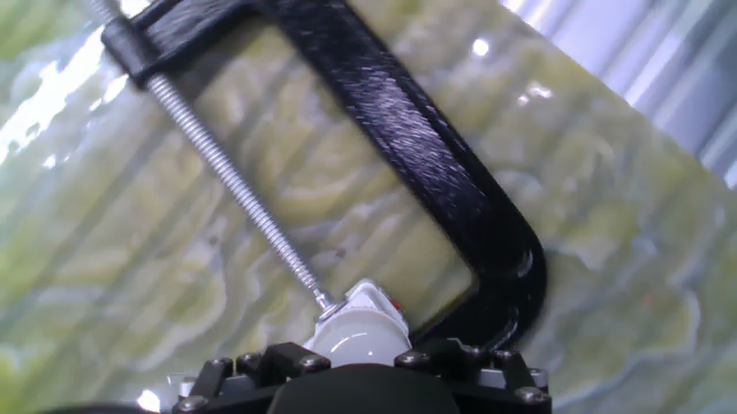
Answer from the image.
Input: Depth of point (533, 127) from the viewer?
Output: 32.9 centimeters
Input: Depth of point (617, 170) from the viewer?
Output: 32.8 centimeters
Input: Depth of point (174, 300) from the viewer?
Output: 33.2 centimeters
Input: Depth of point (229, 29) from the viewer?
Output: 32.6 centimeters
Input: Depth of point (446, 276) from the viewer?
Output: 33.0 centimeters
